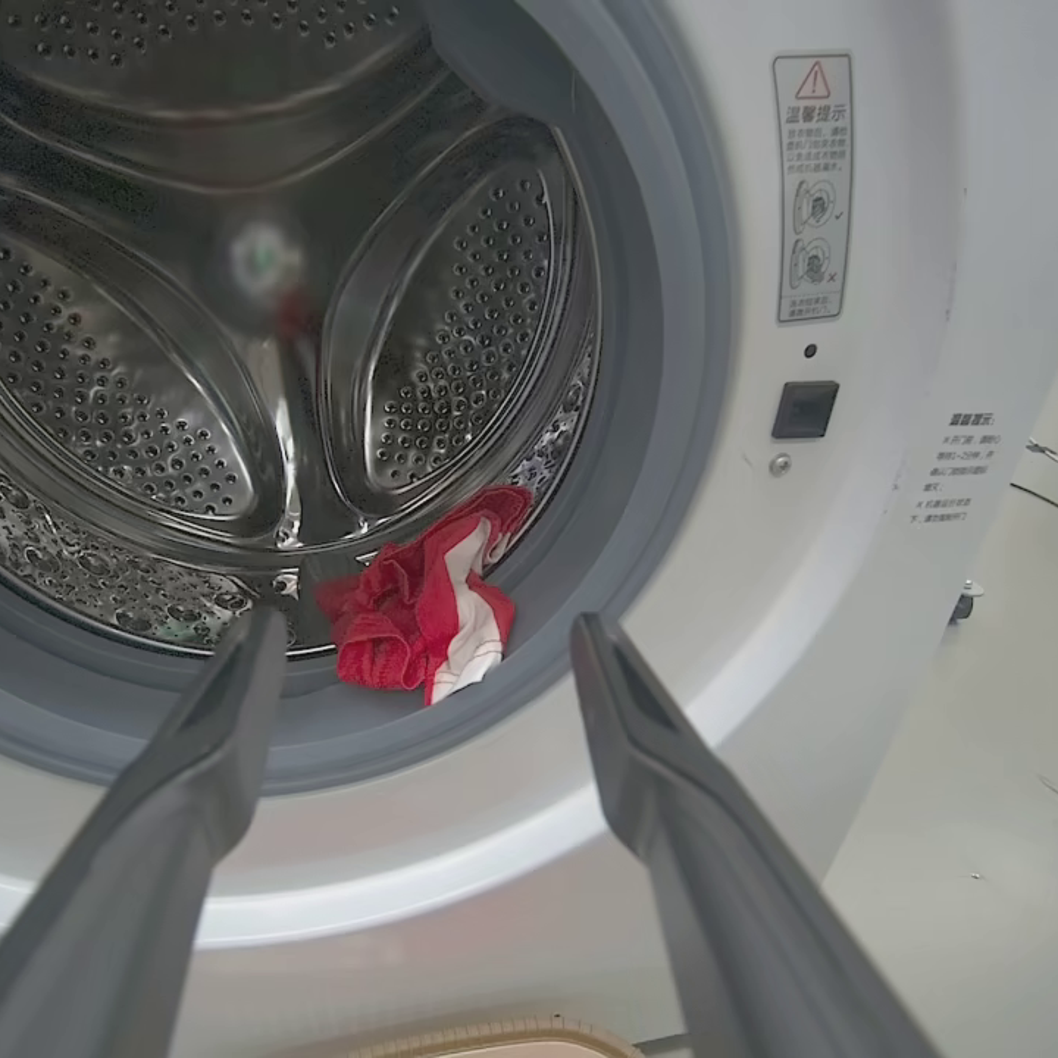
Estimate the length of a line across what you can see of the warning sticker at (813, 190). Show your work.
Real size: about 7.5 cm
Endpoints: (813, 56), (813, 319)
Apparent size = 319 - 56 = 263 px
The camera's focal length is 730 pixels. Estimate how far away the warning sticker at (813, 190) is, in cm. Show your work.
Depth = focal length * real size / apparent size = 730 * 7.5 / 263 = 20.8 cm
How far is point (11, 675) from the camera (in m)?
0.26
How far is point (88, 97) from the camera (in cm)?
45.0
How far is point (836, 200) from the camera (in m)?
0.22
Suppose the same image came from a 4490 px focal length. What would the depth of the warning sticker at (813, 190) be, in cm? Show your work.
Depth = focal length * real size / apparent size = 4490 * 7.5 / 263 = 128.0 cm
